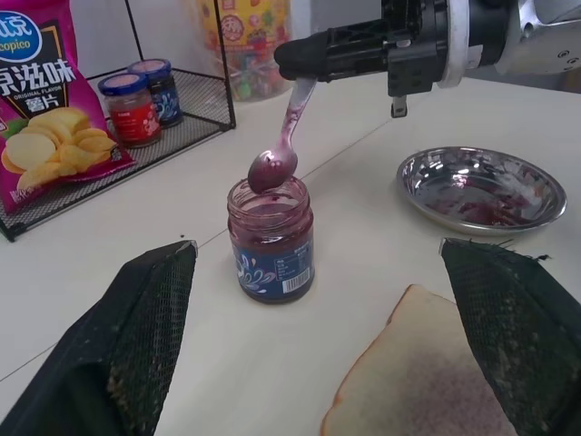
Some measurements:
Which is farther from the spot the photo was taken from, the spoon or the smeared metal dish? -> smeared metal dish
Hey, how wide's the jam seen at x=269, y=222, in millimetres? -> 53
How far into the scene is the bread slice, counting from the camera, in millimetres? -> 195
